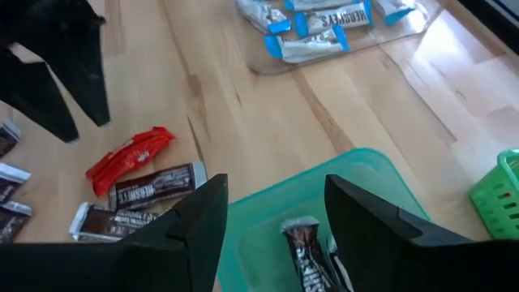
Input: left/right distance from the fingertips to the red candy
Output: It comes to 12.8 cm to the left.
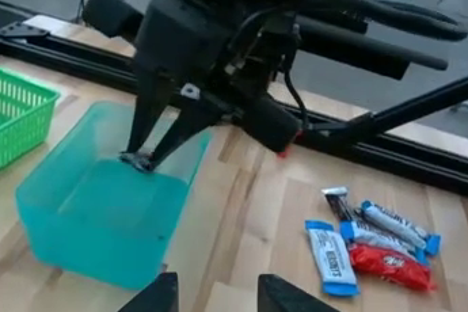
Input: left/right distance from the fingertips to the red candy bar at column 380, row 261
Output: It comes to 18.1 cm to the right.
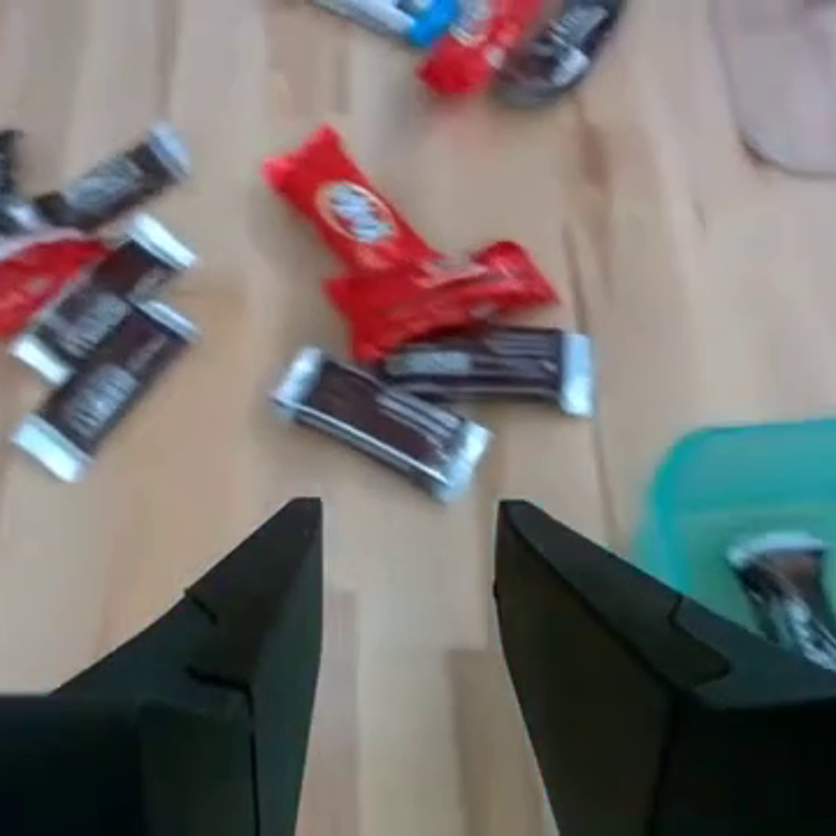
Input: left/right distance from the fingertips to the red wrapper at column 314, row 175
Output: It comes to 2.8 cm to the left.
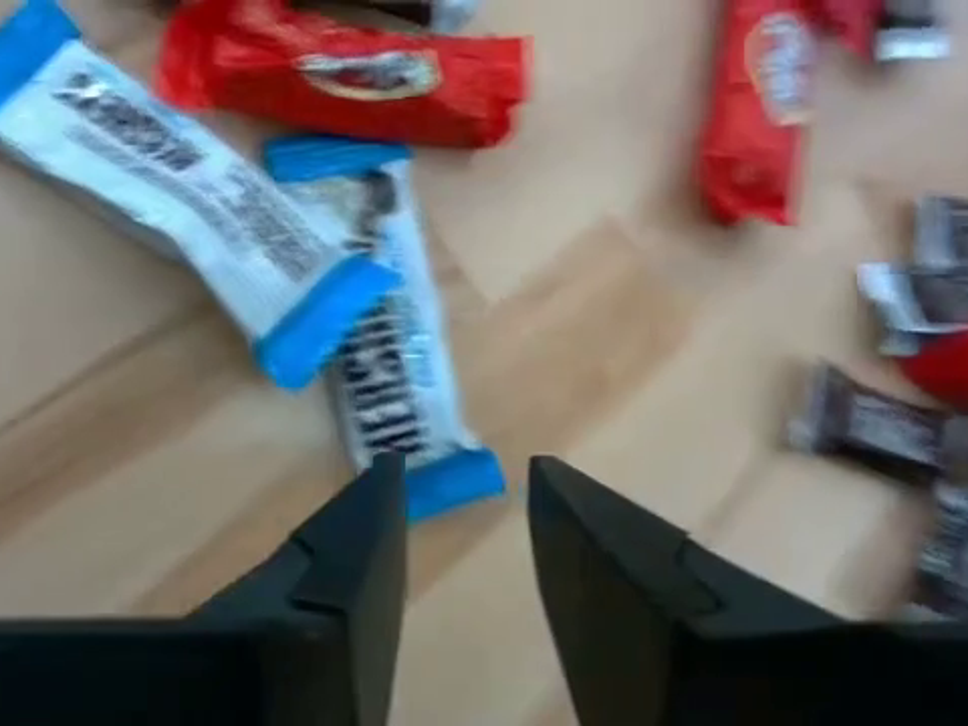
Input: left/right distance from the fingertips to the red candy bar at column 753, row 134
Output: It comes to 8.7 cm to the right.
